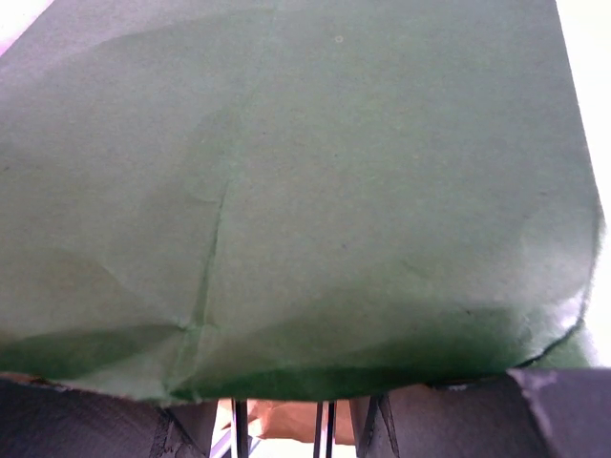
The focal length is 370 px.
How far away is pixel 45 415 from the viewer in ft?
0.14

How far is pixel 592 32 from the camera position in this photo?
0.42m

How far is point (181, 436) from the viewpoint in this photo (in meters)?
0.08

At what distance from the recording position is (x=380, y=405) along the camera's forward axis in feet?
0.25

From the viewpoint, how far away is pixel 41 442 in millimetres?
44

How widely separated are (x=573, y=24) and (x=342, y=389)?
21.16 inches

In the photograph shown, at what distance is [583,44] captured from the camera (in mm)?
420

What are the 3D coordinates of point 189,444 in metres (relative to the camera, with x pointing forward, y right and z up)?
(0.090, -0.030, -0.052)

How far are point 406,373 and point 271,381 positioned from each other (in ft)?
0.06

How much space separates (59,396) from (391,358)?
0.136ft

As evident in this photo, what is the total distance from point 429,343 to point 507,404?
16 millimetres

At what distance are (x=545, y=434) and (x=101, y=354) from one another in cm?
5.6

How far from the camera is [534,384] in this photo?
0.111ft

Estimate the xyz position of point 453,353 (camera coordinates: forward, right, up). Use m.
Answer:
(0.053, 0.020, -0.017)

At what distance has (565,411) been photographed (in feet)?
0.10

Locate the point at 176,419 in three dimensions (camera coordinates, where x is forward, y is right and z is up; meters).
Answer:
(0.080, -0.029, -0.041)

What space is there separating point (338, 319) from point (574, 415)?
29mm

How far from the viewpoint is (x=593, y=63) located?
1.376ft
